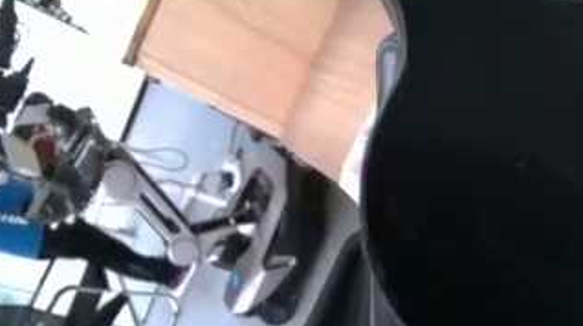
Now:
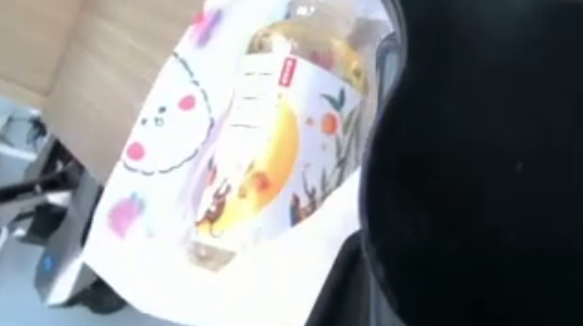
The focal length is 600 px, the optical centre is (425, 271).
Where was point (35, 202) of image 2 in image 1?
[229, 232]
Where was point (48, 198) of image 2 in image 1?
[239, 229]
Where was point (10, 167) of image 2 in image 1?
[203, 210]
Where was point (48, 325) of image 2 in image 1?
out of view
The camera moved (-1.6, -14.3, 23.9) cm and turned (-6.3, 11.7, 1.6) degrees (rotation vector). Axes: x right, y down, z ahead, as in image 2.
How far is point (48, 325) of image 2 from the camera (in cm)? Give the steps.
Same point in image 1: out of view, so can't triangulate
Depth ≈ 202.6 cm
